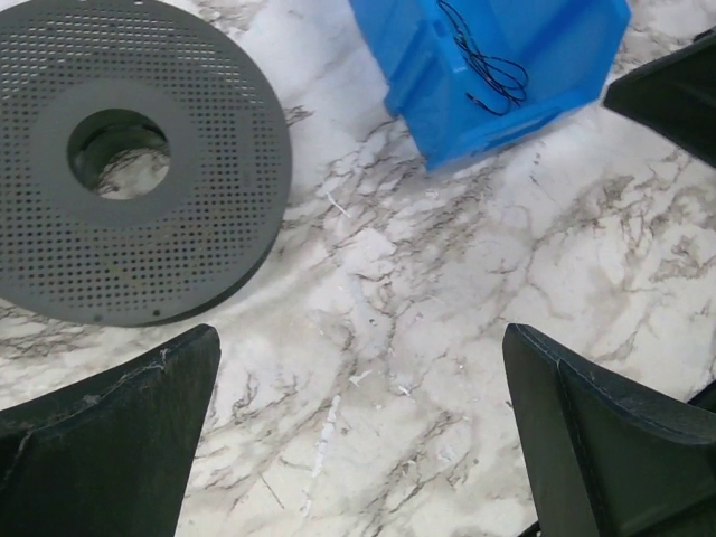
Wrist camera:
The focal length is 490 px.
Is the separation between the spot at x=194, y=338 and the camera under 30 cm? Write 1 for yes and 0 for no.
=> 1
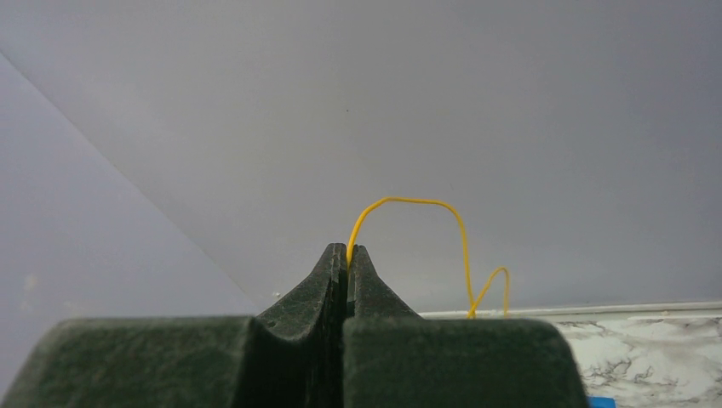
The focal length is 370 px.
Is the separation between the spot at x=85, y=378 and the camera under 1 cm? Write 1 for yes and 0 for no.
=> 0
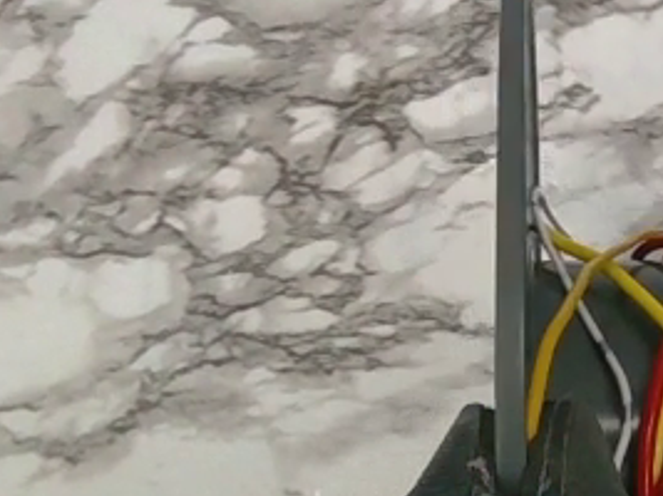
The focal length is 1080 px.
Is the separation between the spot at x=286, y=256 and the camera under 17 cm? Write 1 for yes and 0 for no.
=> 0
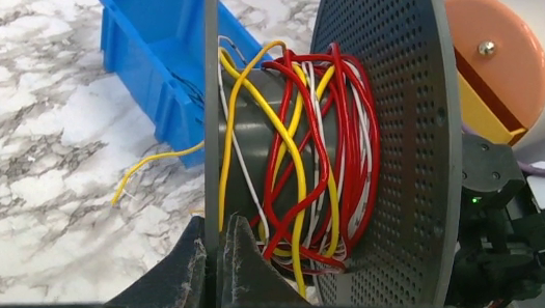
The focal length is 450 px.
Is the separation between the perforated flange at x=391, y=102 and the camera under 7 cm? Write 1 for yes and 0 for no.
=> 0
